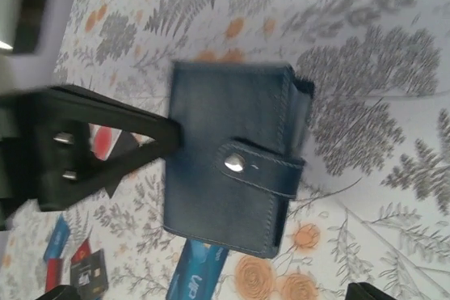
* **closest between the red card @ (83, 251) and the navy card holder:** The navy card holder
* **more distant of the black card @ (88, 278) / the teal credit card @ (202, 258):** The black card
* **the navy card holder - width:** 8 cm
